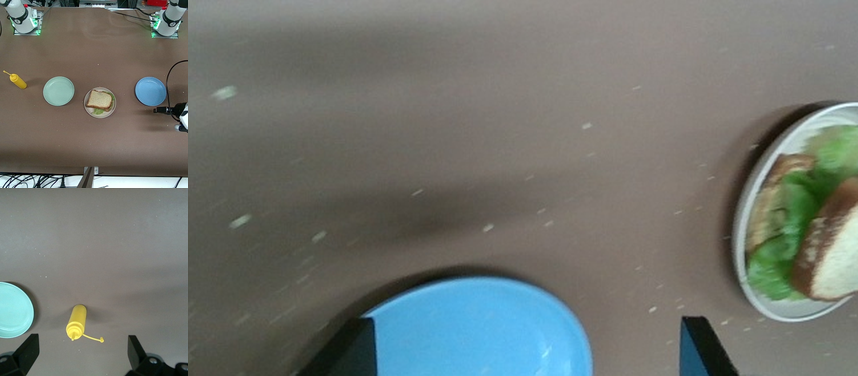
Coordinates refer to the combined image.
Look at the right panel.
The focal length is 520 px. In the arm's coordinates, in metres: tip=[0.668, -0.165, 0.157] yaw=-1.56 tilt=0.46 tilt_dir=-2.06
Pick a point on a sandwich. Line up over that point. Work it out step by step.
Sandwich: at (845, 231)
Going straight down, the gripper lands at: (434, 162)
Offset right in the picture ≈ 0.263 m
Offset up in the picture ≈ -0.069 m
Picture right, in the arm's axes = (cos(yaw), sin(yaw)) = (cos(-1.56), sin(-1.56)) = (0.011, -1.000)
Picture up, in the arm's axes = (-sin(yaw), cos(yaw)) = (1.000, 0.011)
Move = offset right · picture right + offset up · picture up = 0.263 · (0.011, -1.000) + (-0.069) · (1.000, 0.011) = (-0.066, -0.264) m
Goal = tip + move = (0.668, -0.165) + (-0.066, -0.264) = (0.602, -0.429) m
Distance to move = √((-0.066)² + (-0.264)²) = 0.272 m
Lined up before the move (within 0.02 m)? 0.272 ≥ 0.02, so no
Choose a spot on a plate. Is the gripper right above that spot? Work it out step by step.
Plate: at (795, 311)
Going straight down, the gripper lands at: (434, 162)
Offset right in the picture ≈ 0.296 m
Offset up in the picture ≈ -0.183 m
Picture right, in the arm's axes = (cos(yaw), sin(yaw)) = (cos(-1.56), sin(-1.56)) = (0.011, -1.000)
Picture up, in the arm's axes = (-sin(yaw), cos(yaw)) = (1.000, 0.011)
Move = offset right · picture right + offset up · picture up = 0.296 · (0.011, -1.000) + (-0.183) · (1.000, 0.011) = (-0.180, -0.298) m
Goal = tip + move = (0.668, -0.165) + (-0.180, -0.298) = (0.488, -0.463) m
Distance to move = √((-0.180)² + (-0.298)²) = 0.348 m
Lined up (within 0.02 m)? 0.348 ≥ 0.02, so no
